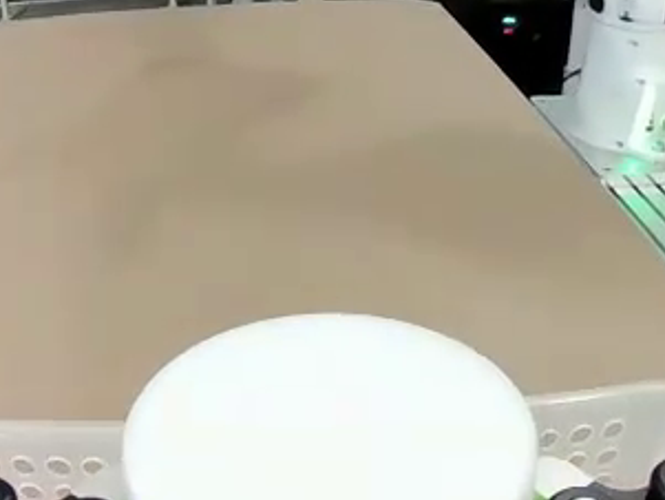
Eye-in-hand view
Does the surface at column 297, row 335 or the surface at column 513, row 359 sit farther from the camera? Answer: the surface at column 513, row 359
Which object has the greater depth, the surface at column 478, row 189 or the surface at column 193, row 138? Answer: the surface at column 193, row 138
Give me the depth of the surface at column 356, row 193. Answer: 529 millimeters
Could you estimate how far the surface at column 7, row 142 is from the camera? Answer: 609 millimeters
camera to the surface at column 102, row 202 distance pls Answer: 521 millimeters
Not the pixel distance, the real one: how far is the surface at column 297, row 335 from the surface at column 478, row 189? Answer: 431 millimeters
